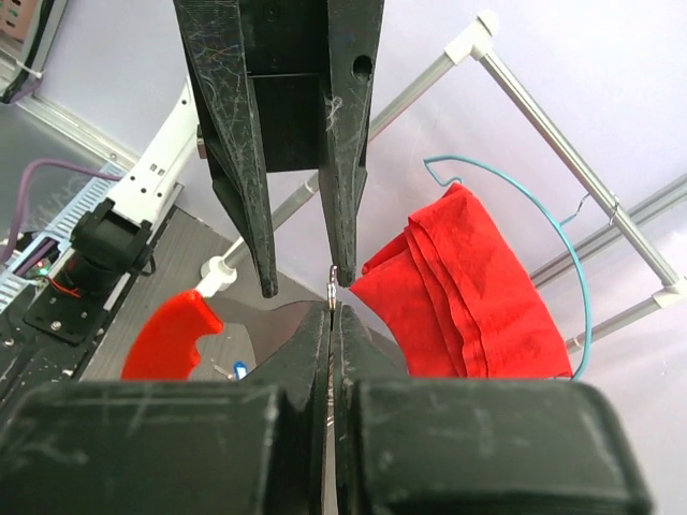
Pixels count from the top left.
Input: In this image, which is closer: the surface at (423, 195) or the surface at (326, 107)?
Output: surface at (326, 107)
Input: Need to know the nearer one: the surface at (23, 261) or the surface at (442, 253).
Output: surface at (23, 261)
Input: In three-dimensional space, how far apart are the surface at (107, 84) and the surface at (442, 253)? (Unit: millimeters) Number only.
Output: 628
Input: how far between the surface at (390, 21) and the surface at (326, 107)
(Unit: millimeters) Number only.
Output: 579
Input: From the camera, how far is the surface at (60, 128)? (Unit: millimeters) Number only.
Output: 711
